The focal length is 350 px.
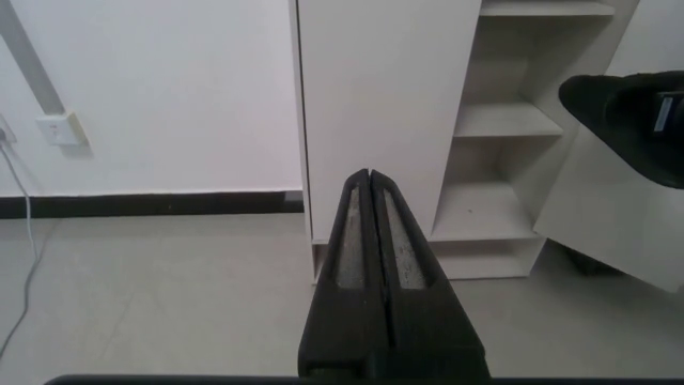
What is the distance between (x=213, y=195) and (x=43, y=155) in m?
0.390

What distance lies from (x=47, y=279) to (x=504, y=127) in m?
1.005

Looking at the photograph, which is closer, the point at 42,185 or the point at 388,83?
the point at 388,83

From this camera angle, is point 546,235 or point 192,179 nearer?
point 546,235

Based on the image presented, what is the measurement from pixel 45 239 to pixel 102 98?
387 millimetres

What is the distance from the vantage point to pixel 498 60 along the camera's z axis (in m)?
0.715

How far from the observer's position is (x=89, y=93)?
0.728 metres

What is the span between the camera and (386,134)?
0.544 meters

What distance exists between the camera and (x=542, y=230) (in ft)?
2.206

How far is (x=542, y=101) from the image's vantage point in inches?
26.45

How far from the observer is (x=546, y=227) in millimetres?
662

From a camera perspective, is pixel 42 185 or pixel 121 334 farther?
pixel 42 185

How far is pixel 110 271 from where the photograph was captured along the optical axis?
30.41 inches

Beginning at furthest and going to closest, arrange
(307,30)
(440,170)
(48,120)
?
(48,120) > (440,170) > (307,30)

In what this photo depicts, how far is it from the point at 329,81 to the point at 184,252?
56.1cm

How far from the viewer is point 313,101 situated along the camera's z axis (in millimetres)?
502

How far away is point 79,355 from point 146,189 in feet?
1.269

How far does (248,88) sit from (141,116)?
0.818 ft

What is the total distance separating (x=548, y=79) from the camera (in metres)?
0.650

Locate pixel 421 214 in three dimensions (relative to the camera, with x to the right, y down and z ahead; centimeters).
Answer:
(15.4, 3.2, 64.3)

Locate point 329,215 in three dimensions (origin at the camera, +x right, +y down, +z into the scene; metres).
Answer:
(-0.016, 0.033, 0.628)

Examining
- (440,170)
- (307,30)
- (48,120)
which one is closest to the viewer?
(307,30)

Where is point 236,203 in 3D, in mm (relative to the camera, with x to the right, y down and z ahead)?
(-262, 16, 891)
